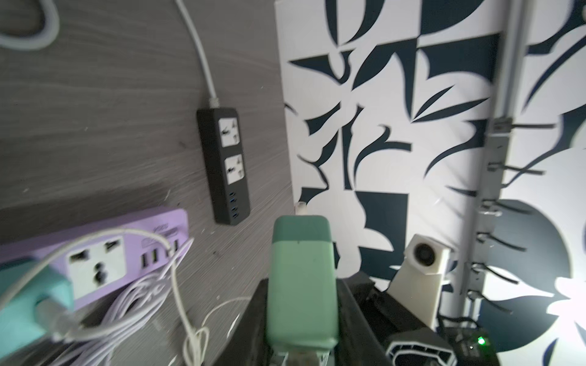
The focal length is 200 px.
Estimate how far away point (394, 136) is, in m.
0.495
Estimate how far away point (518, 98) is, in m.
0.396
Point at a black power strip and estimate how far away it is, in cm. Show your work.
Location: (216, 120)
Edges: (215, 108), (235, 224)
Span in pixels = √((235 − 215)² + (224 − 108)²) = 118 px
Actual span ≈ 15.6 cm
Depth = focal length × actual span / span in pixels = 200 × 15.6 / 118 = 26.4 cm
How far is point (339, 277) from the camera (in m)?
0.665
